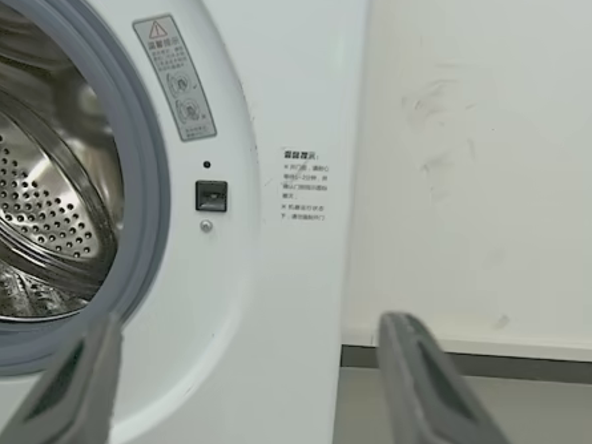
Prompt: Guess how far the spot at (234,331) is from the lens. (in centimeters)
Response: Approximately 48.0 cm.

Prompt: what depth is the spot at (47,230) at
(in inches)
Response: Approximately 35.0 in.

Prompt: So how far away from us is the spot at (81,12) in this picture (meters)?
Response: Approximately 0.434 m.

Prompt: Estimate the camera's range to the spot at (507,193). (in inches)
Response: Approximately 41.5 in.

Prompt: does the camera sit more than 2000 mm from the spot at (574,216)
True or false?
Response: False.

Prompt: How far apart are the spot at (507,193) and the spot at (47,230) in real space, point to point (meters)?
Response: Approximately 0.689 m.

